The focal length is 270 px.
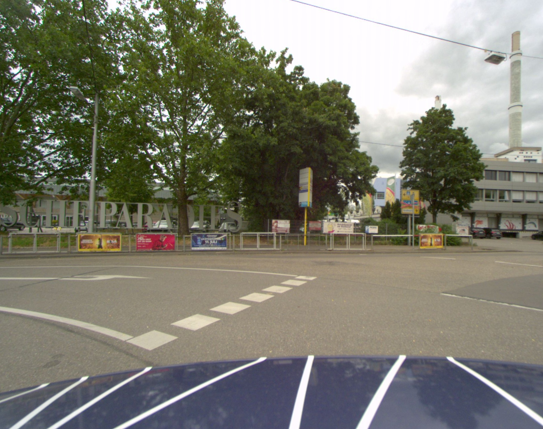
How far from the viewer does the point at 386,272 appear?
864 cm

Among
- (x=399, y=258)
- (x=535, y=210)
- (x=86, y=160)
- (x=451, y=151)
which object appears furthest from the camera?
(x=535, y=210)

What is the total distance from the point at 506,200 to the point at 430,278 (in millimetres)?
47607

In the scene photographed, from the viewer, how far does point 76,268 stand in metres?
10.3

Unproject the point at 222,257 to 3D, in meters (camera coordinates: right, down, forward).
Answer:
(-2.32, 2.17, 14.06)

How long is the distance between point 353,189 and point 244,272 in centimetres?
1423

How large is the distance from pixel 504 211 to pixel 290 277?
50.0 m

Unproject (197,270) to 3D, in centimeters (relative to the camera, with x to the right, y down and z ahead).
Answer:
(-235, 187, 946)

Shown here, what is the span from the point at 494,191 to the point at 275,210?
4268 centimetres

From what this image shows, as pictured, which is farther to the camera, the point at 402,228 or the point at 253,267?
the point at 402,228

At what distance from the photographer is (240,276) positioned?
27.3 ft

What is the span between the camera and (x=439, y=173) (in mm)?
20117

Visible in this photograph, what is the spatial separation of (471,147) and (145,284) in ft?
74.3

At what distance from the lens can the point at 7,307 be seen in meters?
5.78

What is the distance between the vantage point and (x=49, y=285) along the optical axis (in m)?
7.63

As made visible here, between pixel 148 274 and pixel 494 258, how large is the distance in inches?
609

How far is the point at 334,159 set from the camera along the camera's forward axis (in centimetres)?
1696

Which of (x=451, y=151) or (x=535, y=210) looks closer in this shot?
(x=451, y=151)

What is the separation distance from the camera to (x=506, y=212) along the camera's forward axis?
134ft

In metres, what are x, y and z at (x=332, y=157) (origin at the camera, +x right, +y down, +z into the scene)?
(4.06, -3.65, 17.15)

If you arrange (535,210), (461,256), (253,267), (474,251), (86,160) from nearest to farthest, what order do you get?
(253,267) < (461,256) < (474,251) < (86,160) < (535,210)

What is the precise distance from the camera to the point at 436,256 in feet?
44.8

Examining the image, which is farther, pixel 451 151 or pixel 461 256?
pixel 451 151
